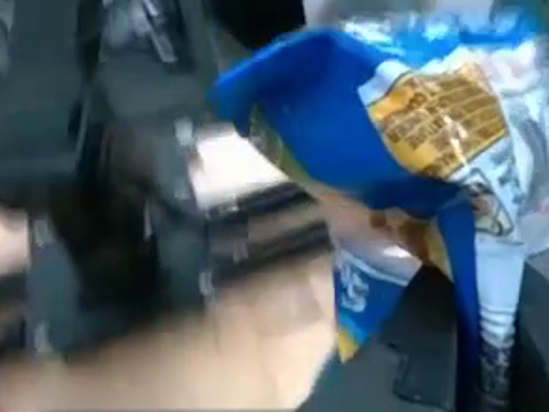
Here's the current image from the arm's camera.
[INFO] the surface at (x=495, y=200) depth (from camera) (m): 0.078
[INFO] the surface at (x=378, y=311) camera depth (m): 0.108
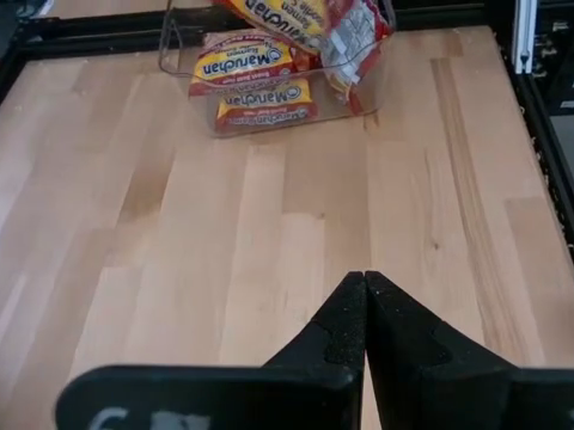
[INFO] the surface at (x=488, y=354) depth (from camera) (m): 0.060
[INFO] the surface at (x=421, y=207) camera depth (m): 0.399
